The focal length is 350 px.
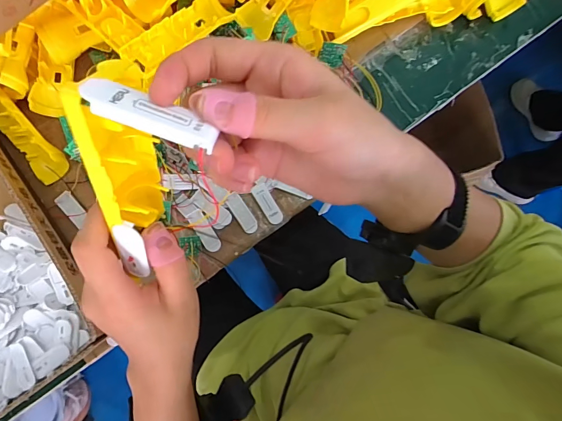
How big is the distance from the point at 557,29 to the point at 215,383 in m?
1.706

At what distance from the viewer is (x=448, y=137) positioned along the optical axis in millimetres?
1370

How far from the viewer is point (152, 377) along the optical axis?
0.803 feet

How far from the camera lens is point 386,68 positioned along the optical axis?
52.5 centimetres

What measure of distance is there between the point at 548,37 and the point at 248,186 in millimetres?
1745

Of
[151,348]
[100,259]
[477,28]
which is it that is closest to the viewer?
[100,259]

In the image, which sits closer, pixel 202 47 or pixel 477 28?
pixel 202 47

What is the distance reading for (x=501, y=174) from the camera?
127.3 centimetres

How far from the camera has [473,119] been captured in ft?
3.905

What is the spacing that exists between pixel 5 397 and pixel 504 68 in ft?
6.155

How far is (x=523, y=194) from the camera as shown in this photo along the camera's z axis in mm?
1285

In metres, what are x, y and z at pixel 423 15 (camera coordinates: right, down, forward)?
(0.211, -0.290, 0.526)

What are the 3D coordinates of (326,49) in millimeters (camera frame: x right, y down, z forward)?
(62, -219, 479)

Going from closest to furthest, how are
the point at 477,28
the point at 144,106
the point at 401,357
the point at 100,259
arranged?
the point at 144,106, the point at 100,259, the point at 401,357, the point at 477,28

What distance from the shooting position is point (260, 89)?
0.546ft

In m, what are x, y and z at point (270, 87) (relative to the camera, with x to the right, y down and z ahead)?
(-0.005, -0.058, 0.164)

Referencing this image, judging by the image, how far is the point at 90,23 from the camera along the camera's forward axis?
404mm

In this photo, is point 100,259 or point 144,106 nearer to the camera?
point 144,106

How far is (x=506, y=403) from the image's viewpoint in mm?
217

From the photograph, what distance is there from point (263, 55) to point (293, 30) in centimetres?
37.0

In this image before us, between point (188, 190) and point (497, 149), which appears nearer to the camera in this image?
point (188, 190)

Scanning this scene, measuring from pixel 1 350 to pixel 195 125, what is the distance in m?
0.395

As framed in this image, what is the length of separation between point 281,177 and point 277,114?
5.6cm
